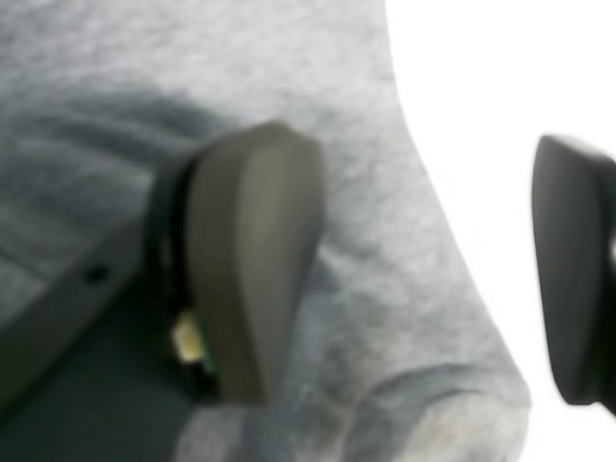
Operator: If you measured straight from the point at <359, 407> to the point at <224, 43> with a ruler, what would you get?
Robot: about 9 cm
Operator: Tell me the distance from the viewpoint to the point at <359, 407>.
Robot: about 14 cm
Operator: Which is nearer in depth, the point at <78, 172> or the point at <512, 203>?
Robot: the point at <78, 172>
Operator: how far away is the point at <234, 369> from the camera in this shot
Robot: about 9 cm
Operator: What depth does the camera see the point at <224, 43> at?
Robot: about 15 cm
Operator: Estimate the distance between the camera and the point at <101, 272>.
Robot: about 9 cm
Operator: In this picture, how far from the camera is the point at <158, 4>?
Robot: about 14 cm
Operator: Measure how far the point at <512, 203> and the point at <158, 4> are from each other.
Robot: about 12 cm
